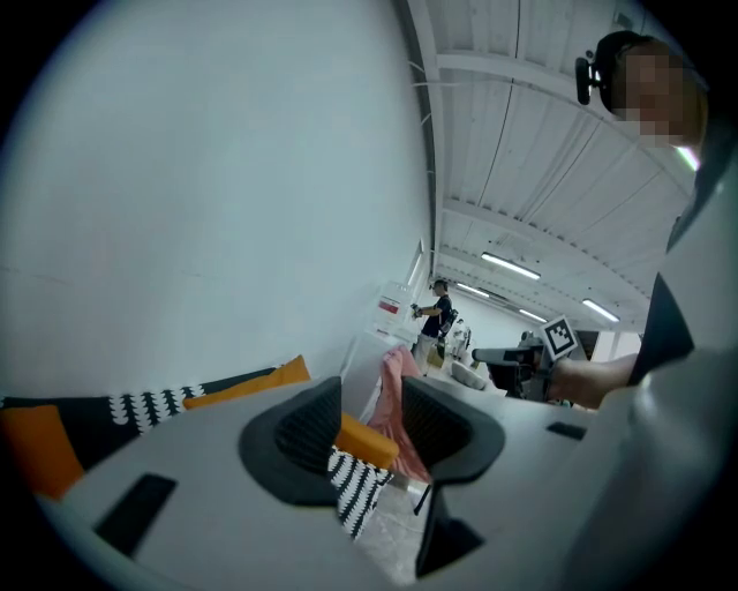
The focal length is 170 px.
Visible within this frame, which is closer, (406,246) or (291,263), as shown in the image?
(291,263)

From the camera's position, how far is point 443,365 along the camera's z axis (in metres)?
4.00

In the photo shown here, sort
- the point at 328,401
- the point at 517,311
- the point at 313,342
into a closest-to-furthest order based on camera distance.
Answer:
1. the point at 328,401
2. the point at 313,342
3. the point at 517,311

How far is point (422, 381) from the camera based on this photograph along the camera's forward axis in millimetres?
90

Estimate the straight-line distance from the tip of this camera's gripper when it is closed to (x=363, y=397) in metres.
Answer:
1.49

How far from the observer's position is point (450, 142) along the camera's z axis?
1.36 metres

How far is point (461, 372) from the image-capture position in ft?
10.96

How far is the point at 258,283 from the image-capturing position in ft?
1.77

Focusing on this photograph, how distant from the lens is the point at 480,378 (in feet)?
9.72

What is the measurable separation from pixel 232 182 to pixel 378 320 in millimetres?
1292

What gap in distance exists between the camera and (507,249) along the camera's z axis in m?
2.70

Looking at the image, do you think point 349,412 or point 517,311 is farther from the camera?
point 517,311

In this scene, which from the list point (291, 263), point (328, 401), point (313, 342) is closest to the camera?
point (328, 401)

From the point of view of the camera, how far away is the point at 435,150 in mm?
1370

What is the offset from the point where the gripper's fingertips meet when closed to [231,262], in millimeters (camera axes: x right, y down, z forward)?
(-412, -149, 317)

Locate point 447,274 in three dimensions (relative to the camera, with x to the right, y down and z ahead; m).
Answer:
(2.477, -0.669, 5.215)

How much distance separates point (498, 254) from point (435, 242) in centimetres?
134.1

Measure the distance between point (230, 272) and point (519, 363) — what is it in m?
0.73

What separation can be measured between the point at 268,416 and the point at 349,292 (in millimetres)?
1137

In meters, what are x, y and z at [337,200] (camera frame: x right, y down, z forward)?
(-0.148, -0.435, 0.733)

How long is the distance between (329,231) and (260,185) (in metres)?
0.38

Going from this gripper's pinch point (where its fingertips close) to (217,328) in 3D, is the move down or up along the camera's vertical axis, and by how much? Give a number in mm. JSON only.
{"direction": "down", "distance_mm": 51}

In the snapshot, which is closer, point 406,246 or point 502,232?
point 406,246

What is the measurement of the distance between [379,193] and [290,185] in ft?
2.31

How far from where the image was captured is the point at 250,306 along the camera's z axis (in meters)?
0.54

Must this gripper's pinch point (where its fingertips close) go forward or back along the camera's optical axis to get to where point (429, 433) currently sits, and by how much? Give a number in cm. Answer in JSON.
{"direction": "back", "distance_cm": 4.2}

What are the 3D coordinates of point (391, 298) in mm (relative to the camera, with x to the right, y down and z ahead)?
(180, 26, 1420)
